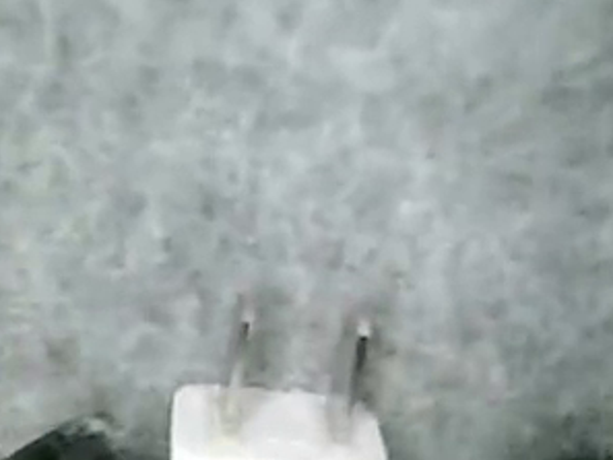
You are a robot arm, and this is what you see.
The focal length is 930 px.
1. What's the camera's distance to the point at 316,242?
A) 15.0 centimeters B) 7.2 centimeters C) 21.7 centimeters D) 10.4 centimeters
D) 10.4 centimeters
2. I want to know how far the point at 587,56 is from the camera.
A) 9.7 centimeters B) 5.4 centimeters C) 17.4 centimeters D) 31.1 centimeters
A) 9.7 centimeters
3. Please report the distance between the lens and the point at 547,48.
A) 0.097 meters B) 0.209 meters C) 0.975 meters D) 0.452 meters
A) 0.097 meters
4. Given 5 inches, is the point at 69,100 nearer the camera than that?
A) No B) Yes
B) Yes
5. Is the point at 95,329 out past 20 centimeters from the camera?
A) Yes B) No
B) No
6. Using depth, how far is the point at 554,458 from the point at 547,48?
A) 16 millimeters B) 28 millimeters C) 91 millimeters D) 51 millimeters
D) 51 millimeters
